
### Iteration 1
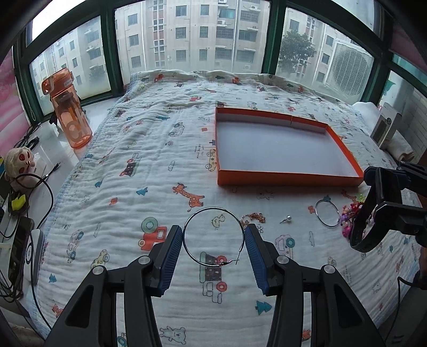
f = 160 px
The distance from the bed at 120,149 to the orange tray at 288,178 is 300 mm.
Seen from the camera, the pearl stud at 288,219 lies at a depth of 197 mm.
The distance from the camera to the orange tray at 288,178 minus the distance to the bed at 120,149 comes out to -55 mm.

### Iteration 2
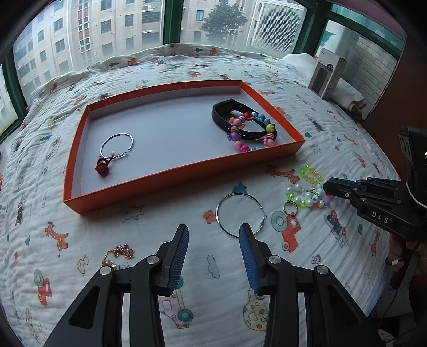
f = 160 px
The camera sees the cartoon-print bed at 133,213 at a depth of 146 mm.
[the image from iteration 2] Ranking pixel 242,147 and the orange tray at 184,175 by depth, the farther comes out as pixel 242,147.

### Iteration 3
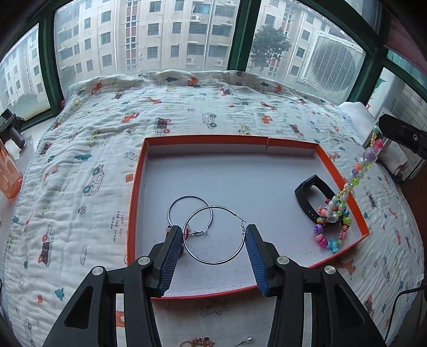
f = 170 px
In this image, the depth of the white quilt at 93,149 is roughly 226 mm.
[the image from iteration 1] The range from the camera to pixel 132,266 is 69 mm.

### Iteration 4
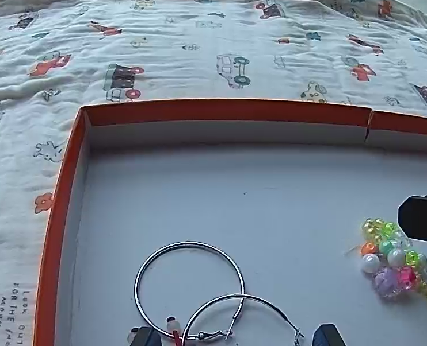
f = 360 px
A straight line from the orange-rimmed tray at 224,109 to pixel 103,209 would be 90 mm long.
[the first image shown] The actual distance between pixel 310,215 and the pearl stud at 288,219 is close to 42 mm.

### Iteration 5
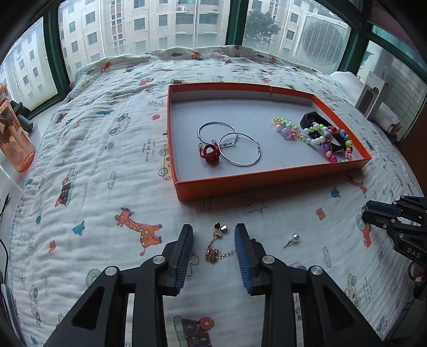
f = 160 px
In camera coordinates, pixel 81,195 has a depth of 137 mm.
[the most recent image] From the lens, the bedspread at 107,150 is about 174 mm away.
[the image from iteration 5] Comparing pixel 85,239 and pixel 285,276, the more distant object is pixel 85,239.
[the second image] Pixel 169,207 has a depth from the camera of 155 mm.
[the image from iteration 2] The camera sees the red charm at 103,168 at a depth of 156 mm.
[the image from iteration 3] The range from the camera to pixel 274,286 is 61 mm.
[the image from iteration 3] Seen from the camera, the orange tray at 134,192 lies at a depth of 155 mm.
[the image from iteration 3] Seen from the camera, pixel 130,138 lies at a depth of 249 mm.
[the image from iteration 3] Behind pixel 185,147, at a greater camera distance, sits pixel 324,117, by 211 mm.
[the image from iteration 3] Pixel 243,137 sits 240 mm from the camera.
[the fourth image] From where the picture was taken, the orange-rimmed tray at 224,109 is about 209 mm away.
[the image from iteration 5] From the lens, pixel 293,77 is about 395 mm away.
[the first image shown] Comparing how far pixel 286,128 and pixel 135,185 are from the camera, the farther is pixel 286,128.
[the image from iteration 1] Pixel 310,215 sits 205 mm from the camera.
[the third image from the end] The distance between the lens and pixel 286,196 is 209 mm.
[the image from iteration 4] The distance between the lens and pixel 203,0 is 400 mm.
